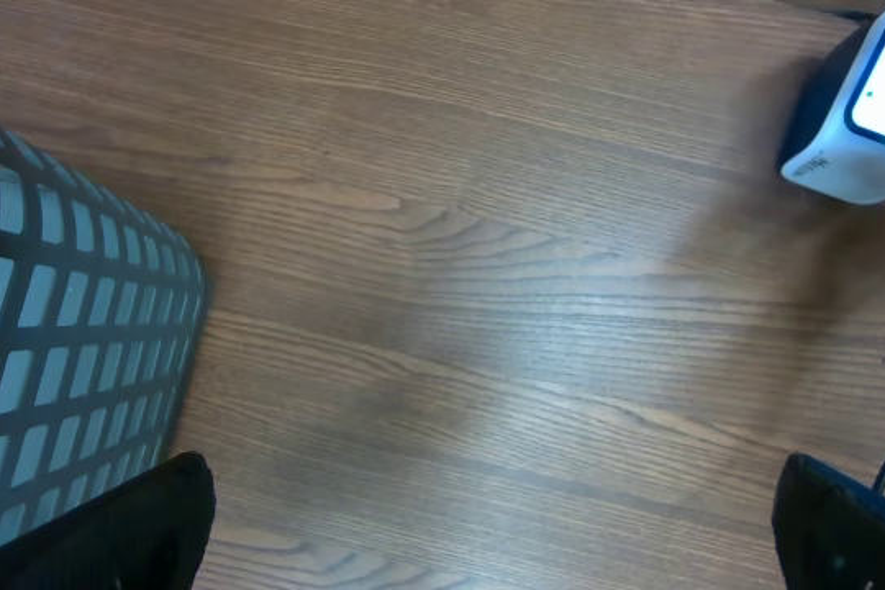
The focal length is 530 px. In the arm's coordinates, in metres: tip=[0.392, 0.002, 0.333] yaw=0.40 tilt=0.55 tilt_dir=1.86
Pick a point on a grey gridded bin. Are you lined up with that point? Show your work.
Grey gridded bin: pixel (81, 276)
Going straight down, the gripper lands at: (455, 374)
Gap right in the picture ≈ -0.175 m
Gap up in the picture ≈ 0.054 m
Picture right, in the arm's axes = (cos(yaw), sin(yaw)) = (cos(0.40), sin(0.40)) = (0.921, 0.389)
Picture up, in the arm's axes = (-sin(yaw), cos(yaw)) = (-0.389, 0.921)
Move = gap right · picture right + gap up · picture up = -0.175 · (0.921, 0.389) + 0.054 · (-0.389, 0.921) = (-0.182, -0.018) m
New position = tip + move = (0.392, 0.002) + (-0.182, -0.018) = (0.210, -0.016) m
Distance to move = √((-0.182)² + (-0.018)²) = 0.183 m
Lined up (within 0.02 m)? 0.183 ≥ 0.02, so no
